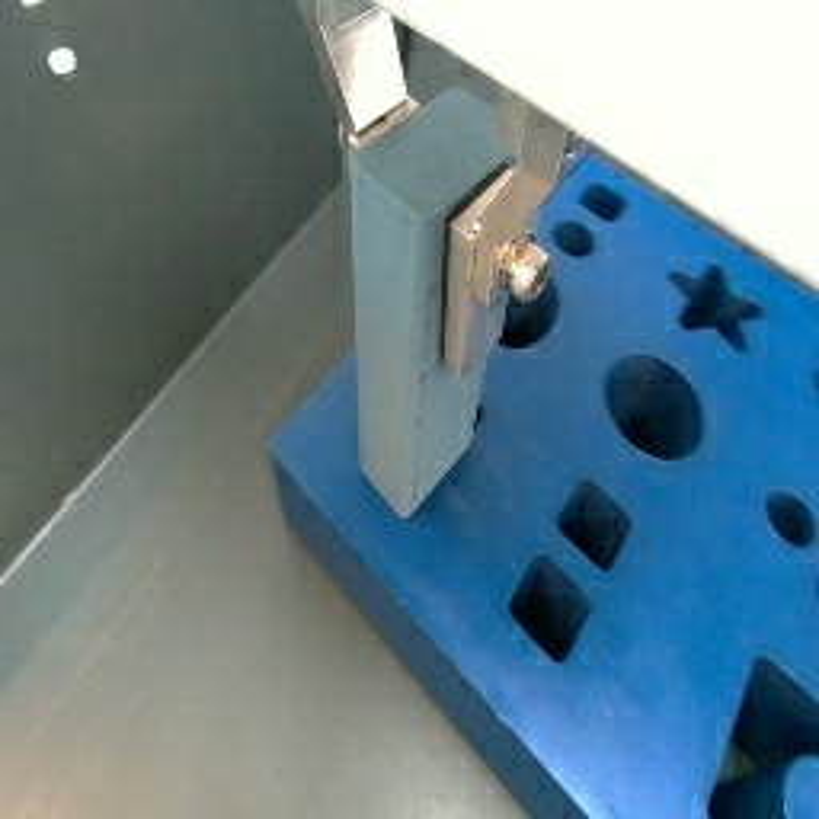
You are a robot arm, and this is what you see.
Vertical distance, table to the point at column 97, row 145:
3.5 inches
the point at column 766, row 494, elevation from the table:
2.0 inches
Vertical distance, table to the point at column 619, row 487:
2.0 inches
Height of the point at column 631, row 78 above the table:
7.3 inches
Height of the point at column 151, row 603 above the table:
0.0 inches
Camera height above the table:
8.6 inches
